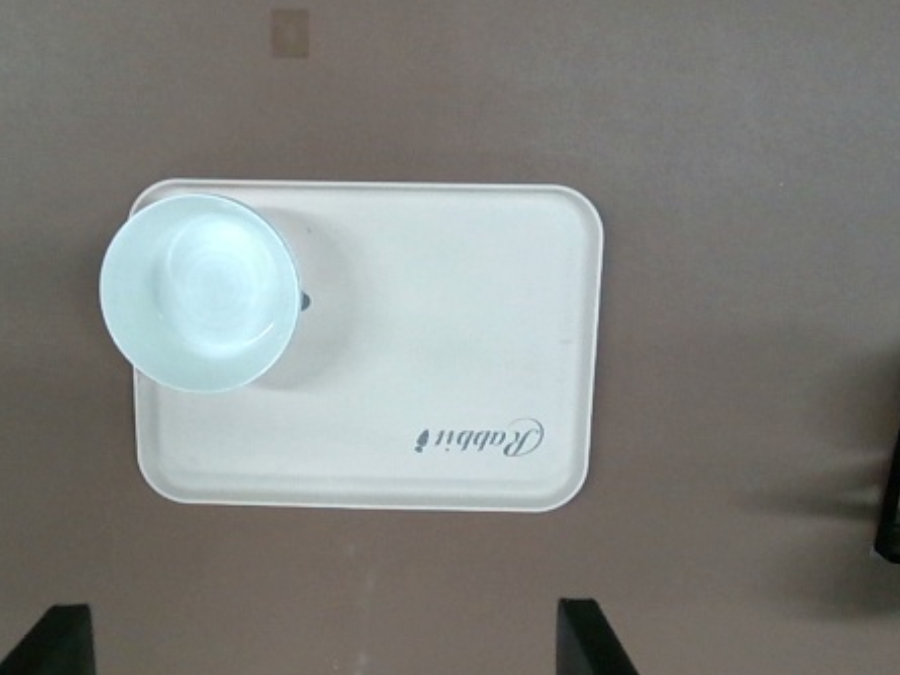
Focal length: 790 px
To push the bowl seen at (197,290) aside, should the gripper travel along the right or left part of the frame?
left
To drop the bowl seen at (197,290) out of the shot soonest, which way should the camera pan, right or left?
right
